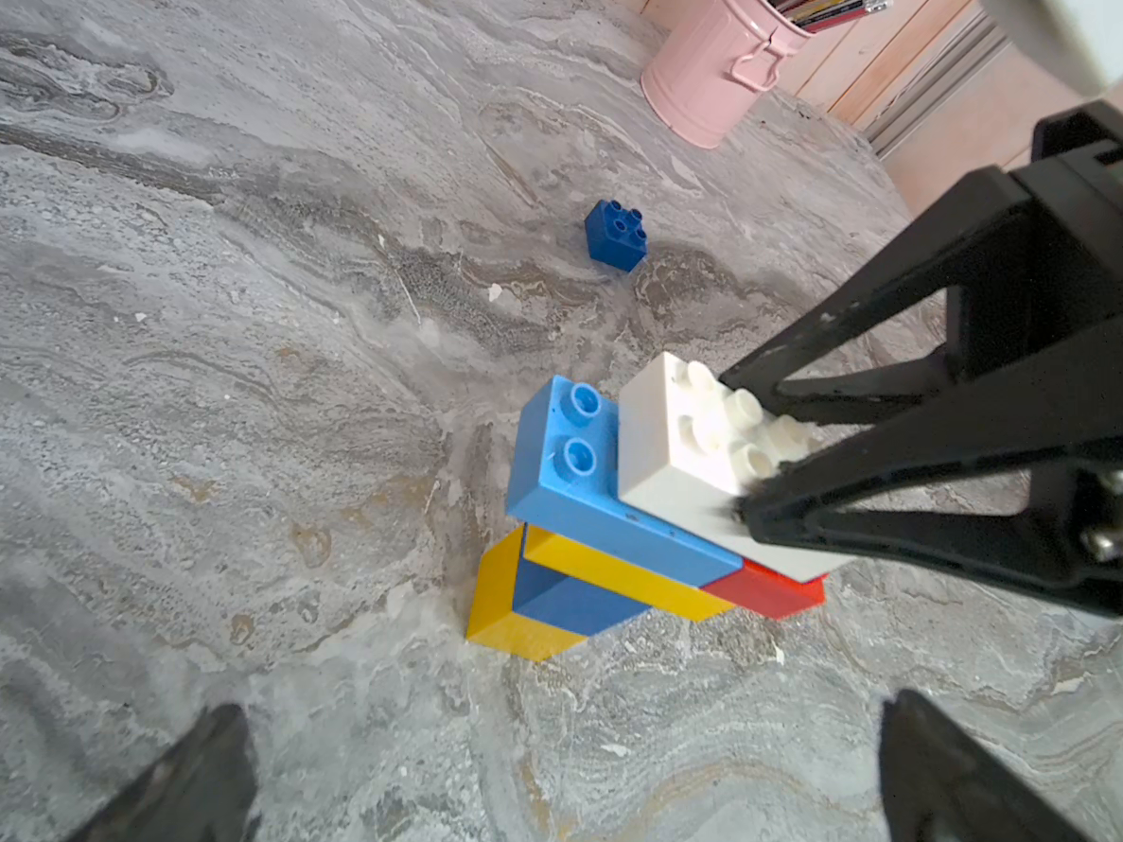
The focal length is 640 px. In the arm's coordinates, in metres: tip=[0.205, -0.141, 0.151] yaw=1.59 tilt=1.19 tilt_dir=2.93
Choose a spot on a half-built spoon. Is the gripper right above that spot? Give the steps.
Half-built spoon: at (610, 538)
Going straight down, the gripper lands at: (335, 805)
Offset right in the image ~ 0.029 m
Offset up in the image ~ 0.043 m
Image right, in the arm's axes = (cos(yaw), sin(yaw)) = (cos(1.59), sin(1.59)) = (-0.019, 1.000)
Image up, in the arm's axes = (-sin(yaw), cos(yaw)) = (-1.000, -0.019)
Move = offset right * image right + offset up * image up = 0.029 * (-0.019, 1.000) + 0.043 * (-1.000, -0.019) = (-0.044, 0.028) m
New position = tip + move = (0.205, -0.141) + (-0.044, 0.028) = (0.161, -0.113) m
Length of the move = sqrt((-0.044)**2 + 0.028**2) = 0.052 m
Lined up (within 0.02 m)? 0.052 >= 0.02, so no
